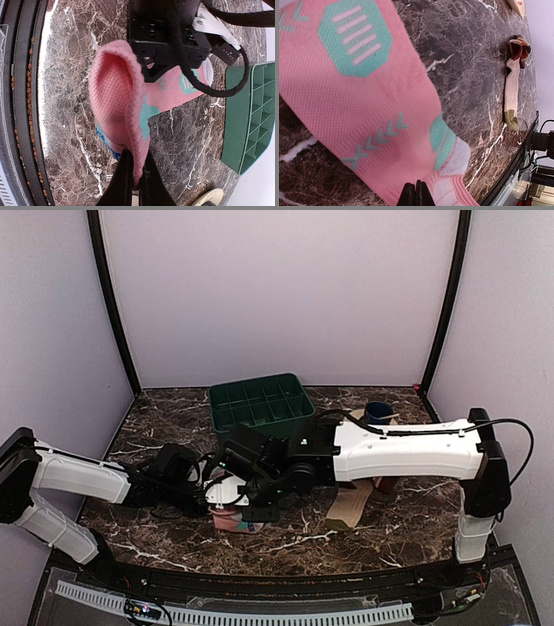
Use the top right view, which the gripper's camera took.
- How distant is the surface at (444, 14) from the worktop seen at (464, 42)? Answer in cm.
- 4.3cm
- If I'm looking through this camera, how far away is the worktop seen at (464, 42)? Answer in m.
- 0.183m
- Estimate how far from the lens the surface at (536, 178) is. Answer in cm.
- 64.4cm
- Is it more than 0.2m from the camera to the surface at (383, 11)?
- no
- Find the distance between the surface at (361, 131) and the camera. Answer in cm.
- 9.9cm
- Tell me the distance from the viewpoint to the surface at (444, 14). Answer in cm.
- 15.9cm
